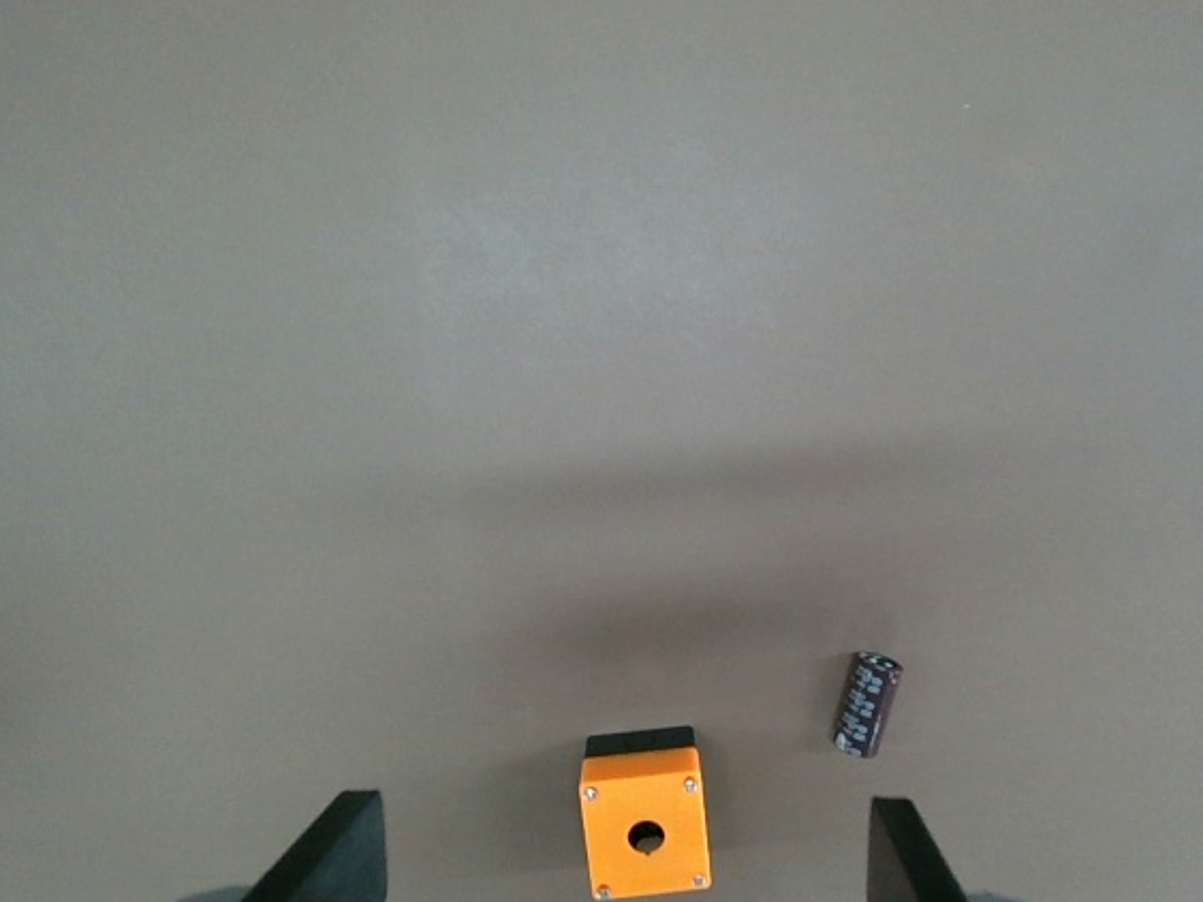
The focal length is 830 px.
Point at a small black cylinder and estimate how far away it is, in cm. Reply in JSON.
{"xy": [870, 682], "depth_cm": 52.4}
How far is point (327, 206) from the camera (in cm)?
47.1
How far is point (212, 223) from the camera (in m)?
0.468
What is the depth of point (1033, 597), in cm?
54.3
